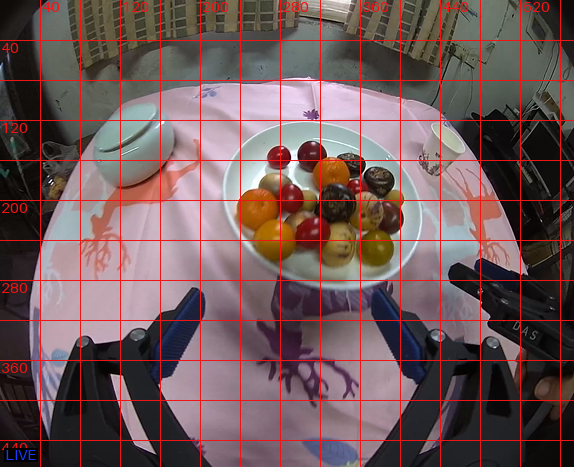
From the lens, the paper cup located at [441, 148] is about 27.1cm away.
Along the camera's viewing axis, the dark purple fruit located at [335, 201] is 21.2cm out.
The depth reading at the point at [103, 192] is 26.0cm.
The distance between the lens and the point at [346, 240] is 20.4cm.
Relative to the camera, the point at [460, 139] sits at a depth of 27.5cm.
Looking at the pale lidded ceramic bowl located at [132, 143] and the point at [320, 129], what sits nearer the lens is the pale lidded ceramic bowl located at [132, 143].
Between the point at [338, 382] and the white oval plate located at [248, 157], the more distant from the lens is the white oval plate located at [248, 157].
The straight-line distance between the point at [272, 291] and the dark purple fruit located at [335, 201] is 11.1cm.
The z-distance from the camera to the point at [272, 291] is 22.3cm.
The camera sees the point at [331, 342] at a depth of 20.2cm.
